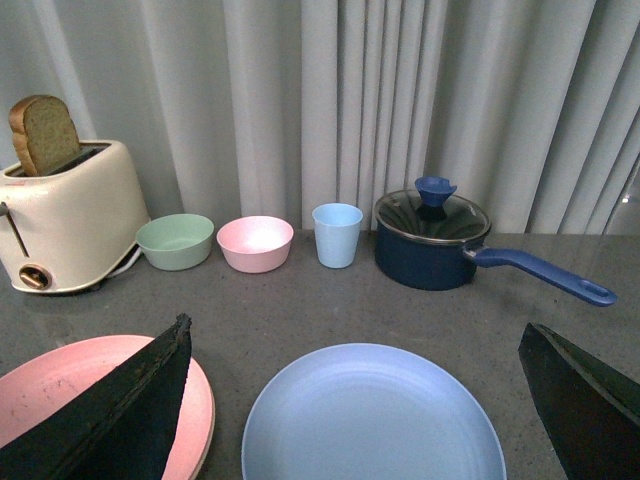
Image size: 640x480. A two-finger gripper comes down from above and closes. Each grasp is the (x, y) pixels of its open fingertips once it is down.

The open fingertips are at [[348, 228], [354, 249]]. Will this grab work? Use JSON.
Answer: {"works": true}

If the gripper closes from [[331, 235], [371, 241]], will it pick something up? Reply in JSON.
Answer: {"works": false, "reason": "slips"}

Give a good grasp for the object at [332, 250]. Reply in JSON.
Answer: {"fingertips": [[307, 237], [364, 243]]}

